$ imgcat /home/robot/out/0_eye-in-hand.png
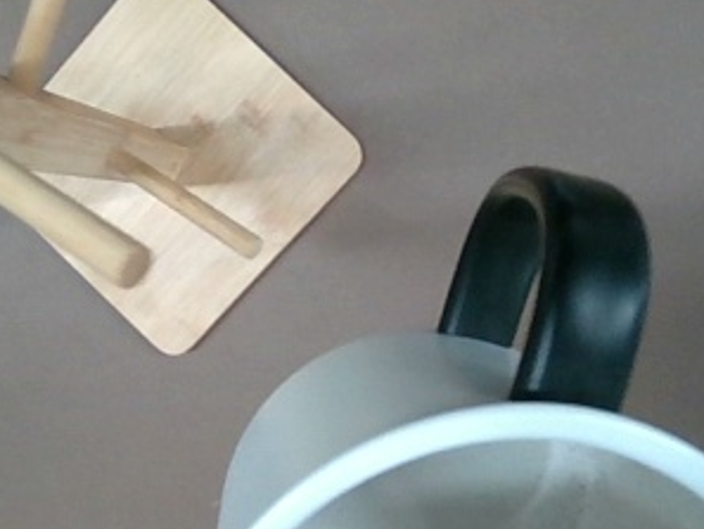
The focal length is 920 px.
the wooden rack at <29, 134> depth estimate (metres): 0.295
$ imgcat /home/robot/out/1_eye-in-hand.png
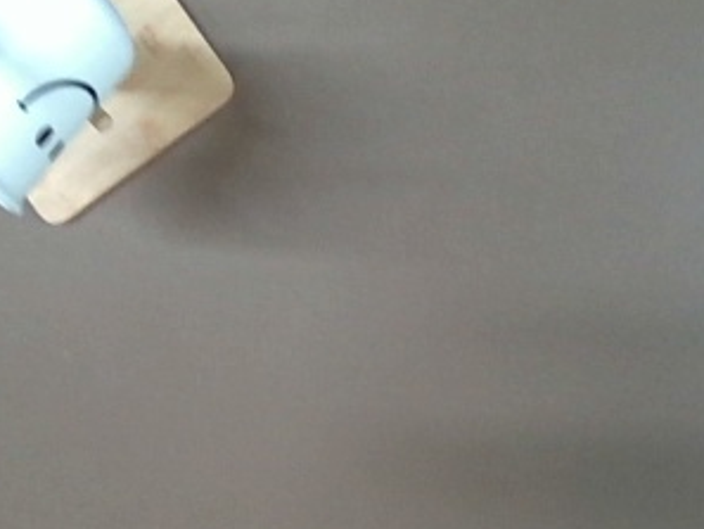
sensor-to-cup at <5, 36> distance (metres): 0.338
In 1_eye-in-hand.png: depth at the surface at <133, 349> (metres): 0.625
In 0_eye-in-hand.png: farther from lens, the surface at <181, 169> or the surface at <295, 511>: surface at <181, 169>
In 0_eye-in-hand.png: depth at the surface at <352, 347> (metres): 0.165
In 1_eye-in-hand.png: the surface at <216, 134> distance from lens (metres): 0.618
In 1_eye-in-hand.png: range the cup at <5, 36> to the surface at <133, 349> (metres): 0.322
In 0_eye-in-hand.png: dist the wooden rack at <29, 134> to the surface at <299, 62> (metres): 0.238
